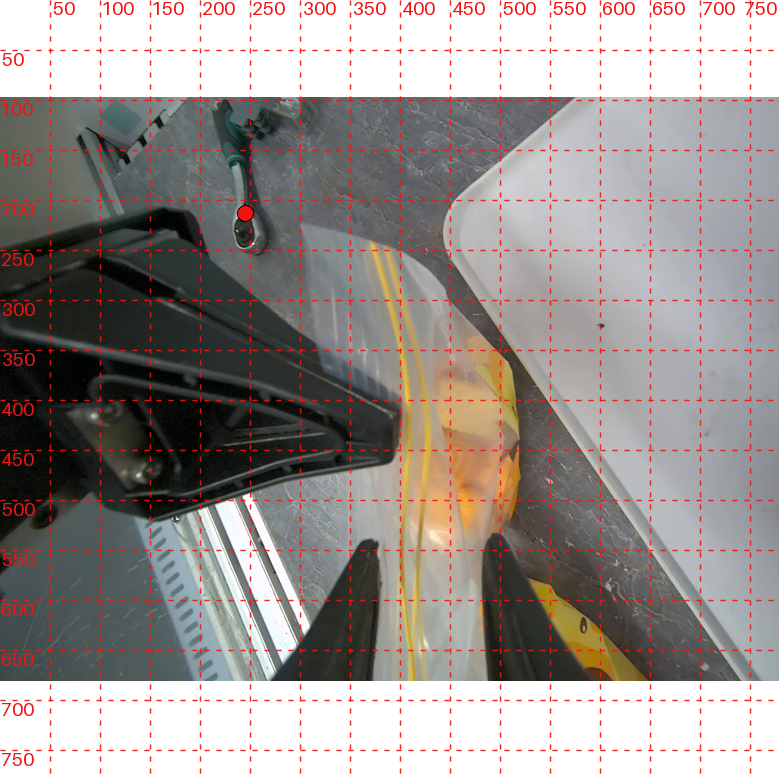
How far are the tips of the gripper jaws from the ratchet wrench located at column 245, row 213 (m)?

about 0.328 metres

